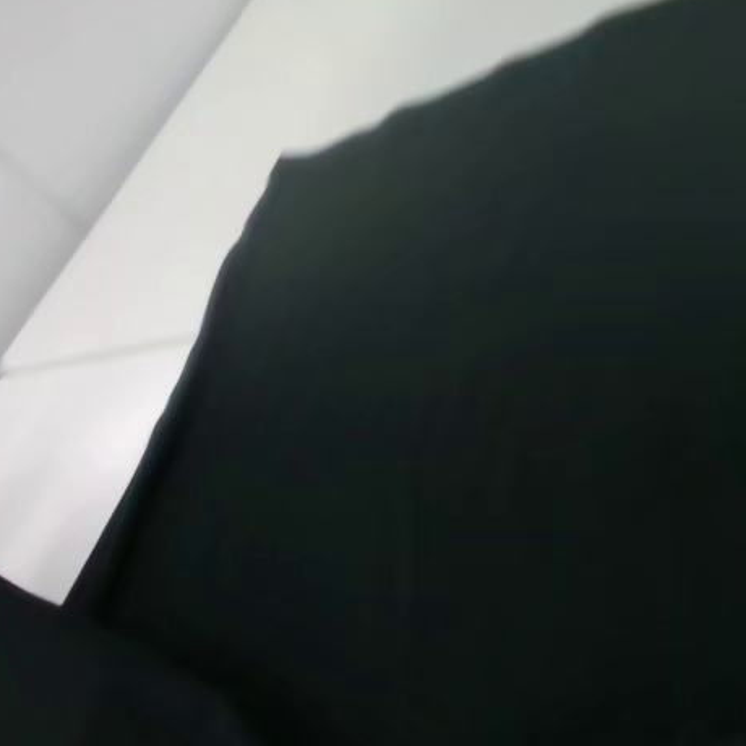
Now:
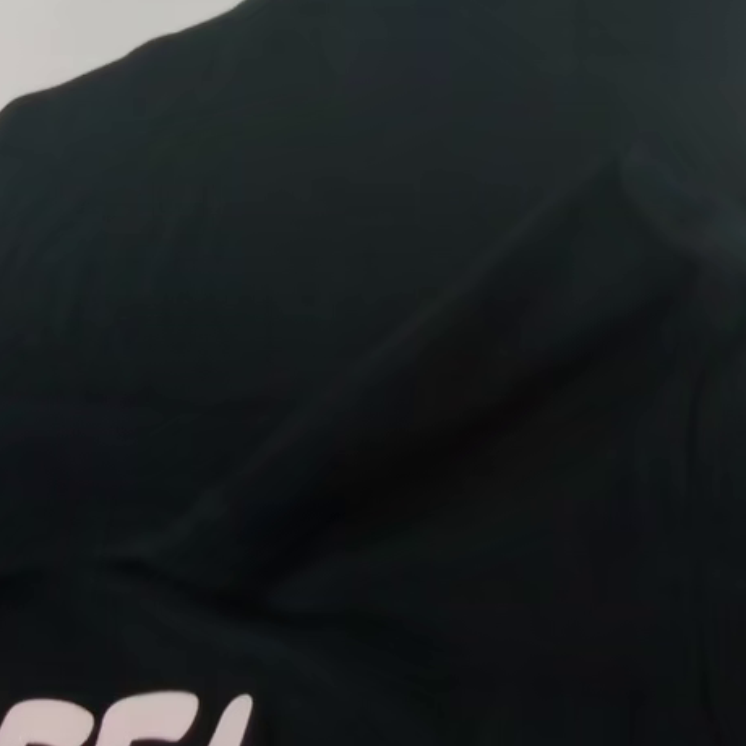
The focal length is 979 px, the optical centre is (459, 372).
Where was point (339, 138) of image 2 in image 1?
[654, 152]
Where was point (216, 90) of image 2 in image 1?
[552, 110]
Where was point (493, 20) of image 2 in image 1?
out of view
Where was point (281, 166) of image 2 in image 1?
[603, 175]
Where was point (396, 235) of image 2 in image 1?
[696, 235]
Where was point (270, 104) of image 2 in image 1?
[597, 123]
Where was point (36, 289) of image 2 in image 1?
[402, 270]
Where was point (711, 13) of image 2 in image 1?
out of view
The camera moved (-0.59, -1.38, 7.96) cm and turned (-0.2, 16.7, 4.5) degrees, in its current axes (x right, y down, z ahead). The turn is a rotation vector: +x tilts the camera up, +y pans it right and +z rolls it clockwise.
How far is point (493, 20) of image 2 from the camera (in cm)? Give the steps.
In image 1: out of view, so can't triangulate
Depth ≈ 40.8 cm
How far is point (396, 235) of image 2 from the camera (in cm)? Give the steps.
In image 1: (696, 235)
Lens distortion: small
Corrected for the turn = (696, 235) rotated by (0.2, -16.7, -4.5) degrees = (395, 228)
Disparity in y = 228 - 235 = -7 px, too small to triangulate
Depth ≈ 35.5 cm
